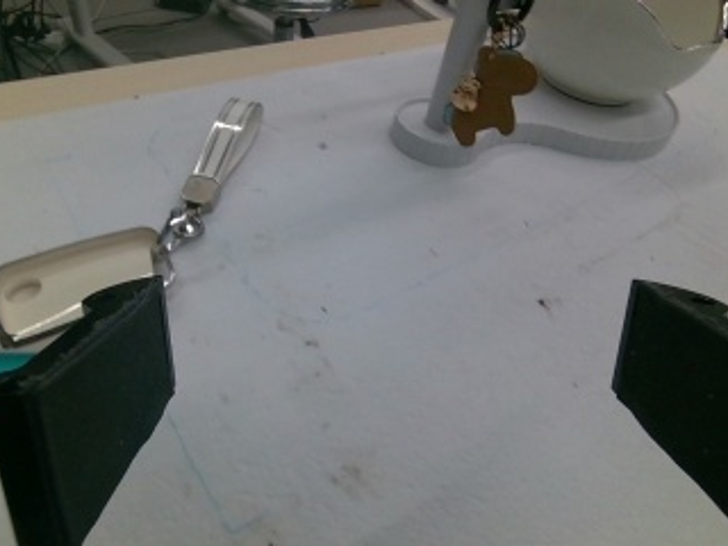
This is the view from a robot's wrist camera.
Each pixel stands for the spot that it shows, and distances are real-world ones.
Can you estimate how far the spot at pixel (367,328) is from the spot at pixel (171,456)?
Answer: About 3.6 in
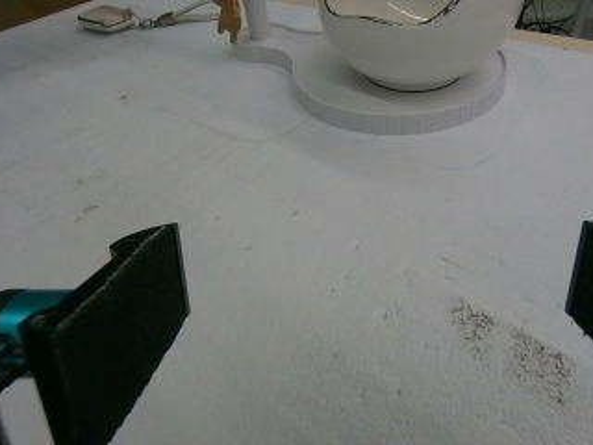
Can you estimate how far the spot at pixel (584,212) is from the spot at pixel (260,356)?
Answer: About 7.0 in
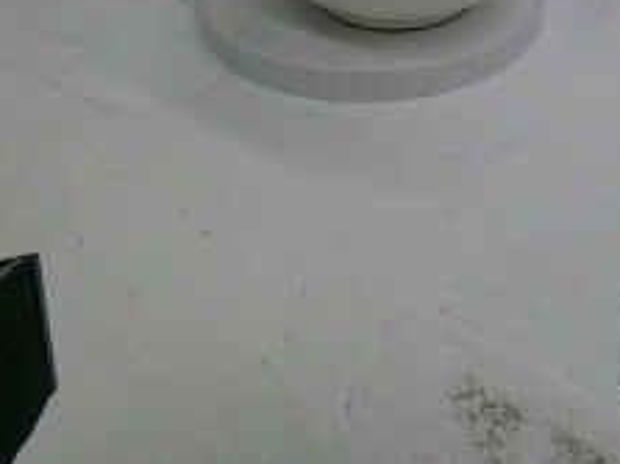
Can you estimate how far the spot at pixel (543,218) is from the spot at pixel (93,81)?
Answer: About 8.1 in
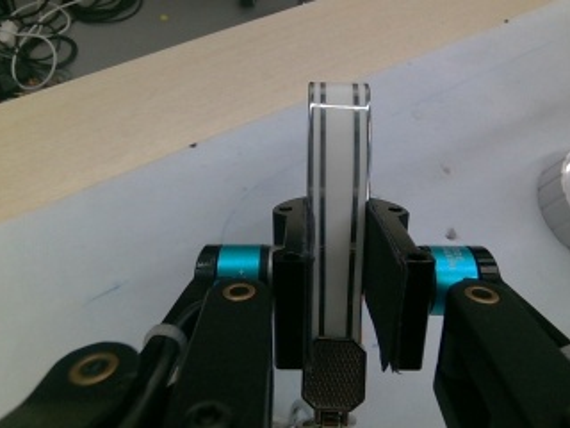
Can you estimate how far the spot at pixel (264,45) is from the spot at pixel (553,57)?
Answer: About 6.5 in
